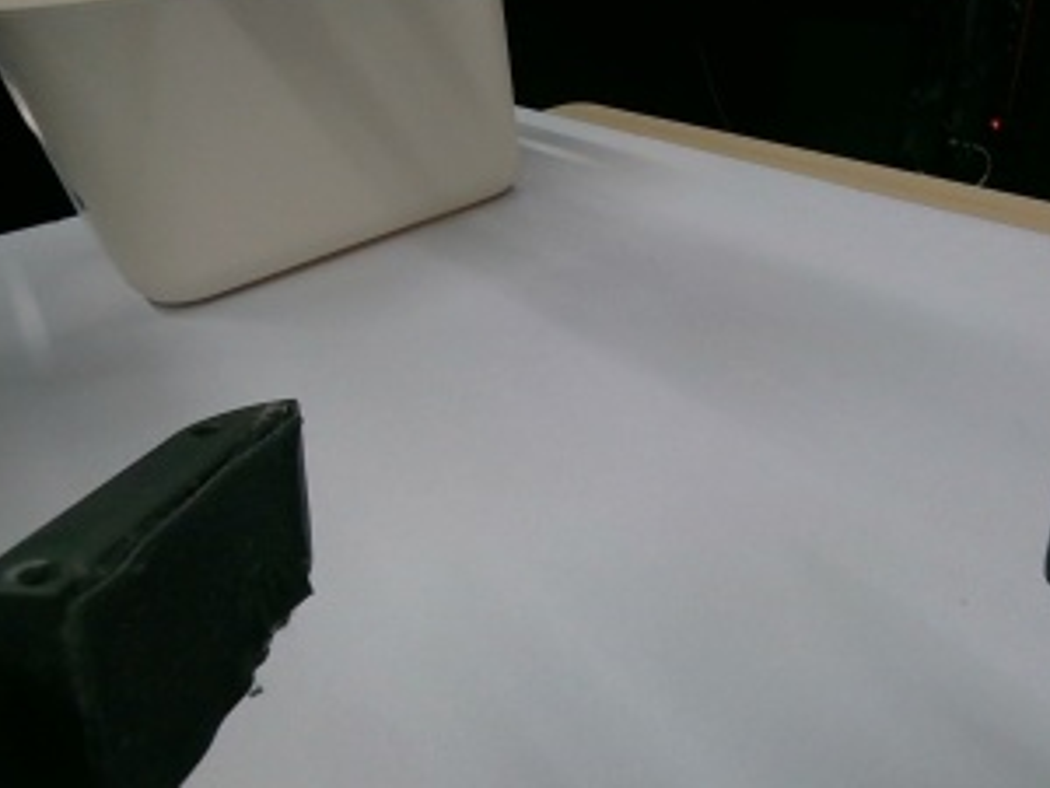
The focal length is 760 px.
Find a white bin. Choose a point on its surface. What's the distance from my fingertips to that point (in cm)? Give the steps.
Where the fingertips would meet: at (660, 426), depth: about 11.2 cm
White bin: at (264, 96), depth: about 37.2 cm
Forward = object depth - fingertip depth = 37.2 - 11.2 = 26.0 cm
Right of the fingertips: about -17.4 cm
Down from the fingertips: about -14.3 cm
Straight-line distance = sqrt(forward^2 + right^2 + down^2) = sqrt(26.0^2 + (-17.4)^2 + (-14.3)^2) = 34.4 cm
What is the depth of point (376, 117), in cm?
41.1
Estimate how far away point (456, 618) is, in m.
0.22
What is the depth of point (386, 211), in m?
0.44
